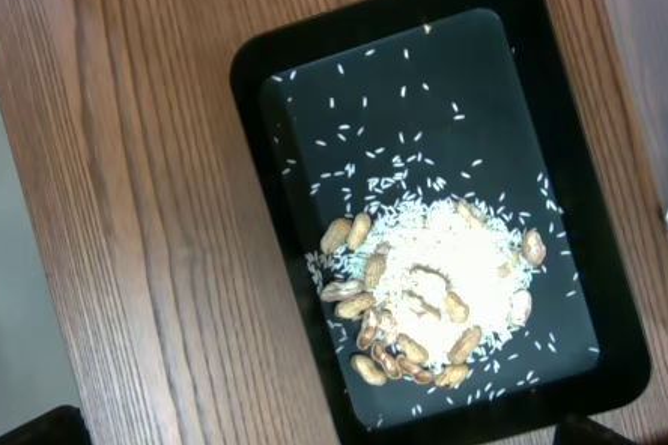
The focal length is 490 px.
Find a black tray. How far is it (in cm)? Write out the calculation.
Pixel: (506, 81)
Edges: (286, 265), (593, 173)
Apparent size = sqrt((593 - 286)^2 + (265 - 173)^2) = 320 px
Physical size ≈ 19.4 cm
Depth = focal length * physical size / apparent size = 490 * 19.4 / 320 = 29.7 cm
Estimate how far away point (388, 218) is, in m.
0.321
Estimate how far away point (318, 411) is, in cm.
33.3
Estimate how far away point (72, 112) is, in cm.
33.8
